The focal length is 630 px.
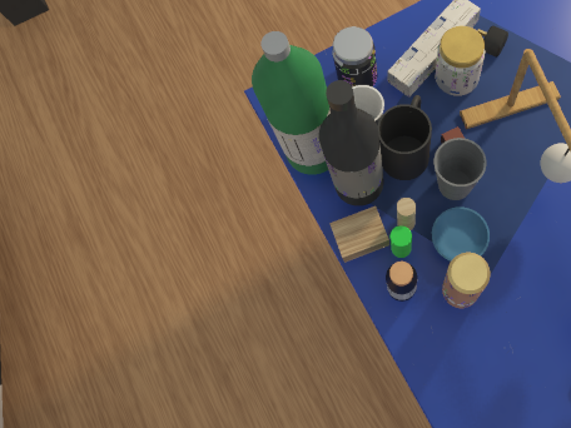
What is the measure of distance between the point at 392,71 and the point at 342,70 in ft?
0.28

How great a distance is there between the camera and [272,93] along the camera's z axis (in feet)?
2.45

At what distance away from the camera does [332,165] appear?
2.658 ft

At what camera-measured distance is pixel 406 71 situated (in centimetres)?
95.7

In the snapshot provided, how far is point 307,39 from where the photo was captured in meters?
1.96

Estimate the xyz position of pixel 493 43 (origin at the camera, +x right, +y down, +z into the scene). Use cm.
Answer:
(32.9, -27.2, 94.5)

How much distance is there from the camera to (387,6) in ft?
6.38

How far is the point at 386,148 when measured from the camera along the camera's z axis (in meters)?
0.85

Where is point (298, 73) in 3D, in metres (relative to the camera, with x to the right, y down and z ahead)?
(0.015, -0.165, 0.728)

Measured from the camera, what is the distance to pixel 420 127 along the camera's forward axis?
905mm

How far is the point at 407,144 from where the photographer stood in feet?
3.14

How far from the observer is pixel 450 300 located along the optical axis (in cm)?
85.4

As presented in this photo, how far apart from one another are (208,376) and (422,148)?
1088 millimetres

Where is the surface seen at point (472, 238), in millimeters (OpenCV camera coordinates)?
(275, 37, 898)
